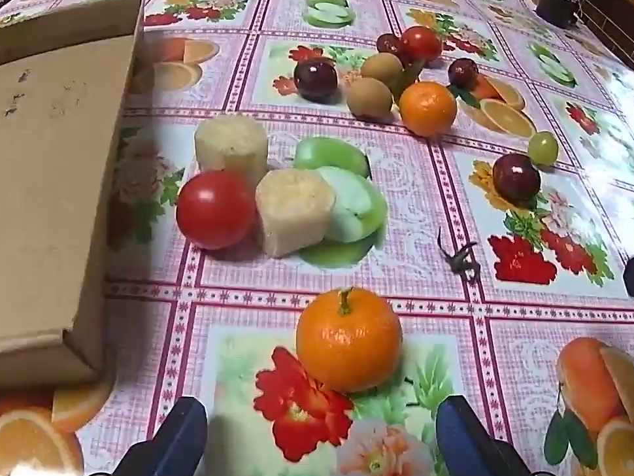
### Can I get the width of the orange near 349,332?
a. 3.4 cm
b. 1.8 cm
a

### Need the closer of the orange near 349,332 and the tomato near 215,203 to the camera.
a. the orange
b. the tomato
a

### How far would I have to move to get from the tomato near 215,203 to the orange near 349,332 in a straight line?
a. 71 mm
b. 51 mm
a

